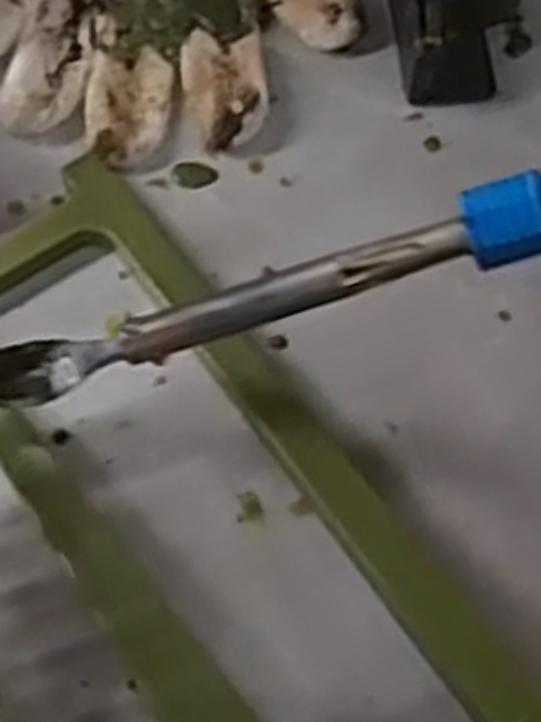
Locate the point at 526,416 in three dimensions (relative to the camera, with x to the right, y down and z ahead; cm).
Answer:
(9.5, 2.0, 46.3)

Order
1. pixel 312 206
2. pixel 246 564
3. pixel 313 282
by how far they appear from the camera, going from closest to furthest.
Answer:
pixel 313 282 → pixel 246 564 → pixel 312 206

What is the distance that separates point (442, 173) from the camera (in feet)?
1.675

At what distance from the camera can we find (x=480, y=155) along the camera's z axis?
0.512m

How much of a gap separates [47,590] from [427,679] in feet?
0.431

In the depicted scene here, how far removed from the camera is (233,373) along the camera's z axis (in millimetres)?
442

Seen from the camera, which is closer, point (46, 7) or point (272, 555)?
point (272, 555)

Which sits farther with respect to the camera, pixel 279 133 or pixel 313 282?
pixel 279 133

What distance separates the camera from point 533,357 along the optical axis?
47.4 centimetres

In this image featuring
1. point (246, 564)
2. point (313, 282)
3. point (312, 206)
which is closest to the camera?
point (313, 282)

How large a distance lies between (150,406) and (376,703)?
0.430 feet

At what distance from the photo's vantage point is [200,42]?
0.516 metres

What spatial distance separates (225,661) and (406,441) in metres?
0.102

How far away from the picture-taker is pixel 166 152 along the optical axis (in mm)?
508

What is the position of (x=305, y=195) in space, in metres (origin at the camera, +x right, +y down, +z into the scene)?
(0.014, -0.067, 0.506)

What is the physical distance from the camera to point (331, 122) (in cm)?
52.1

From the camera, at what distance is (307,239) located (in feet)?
1.631

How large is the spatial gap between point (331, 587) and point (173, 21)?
9.67 inches

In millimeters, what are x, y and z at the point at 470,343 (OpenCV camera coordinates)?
(76, -7, 476)

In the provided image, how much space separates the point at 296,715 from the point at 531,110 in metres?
0.269

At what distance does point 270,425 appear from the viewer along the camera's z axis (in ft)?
1.438

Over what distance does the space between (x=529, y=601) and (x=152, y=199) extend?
0.210m
